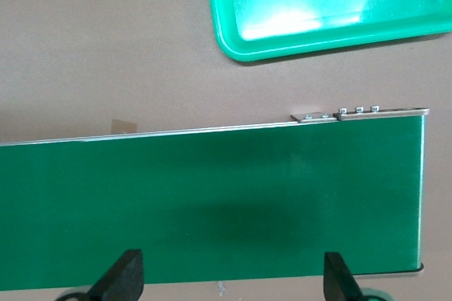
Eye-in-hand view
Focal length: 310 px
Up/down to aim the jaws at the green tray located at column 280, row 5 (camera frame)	up
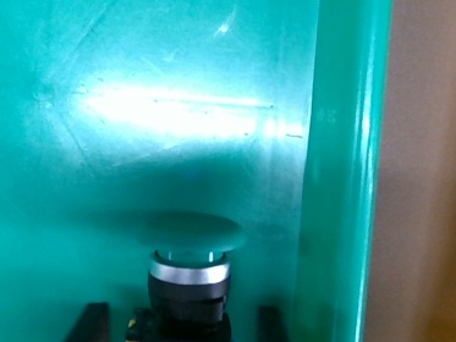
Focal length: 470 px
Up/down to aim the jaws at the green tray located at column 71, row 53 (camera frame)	up
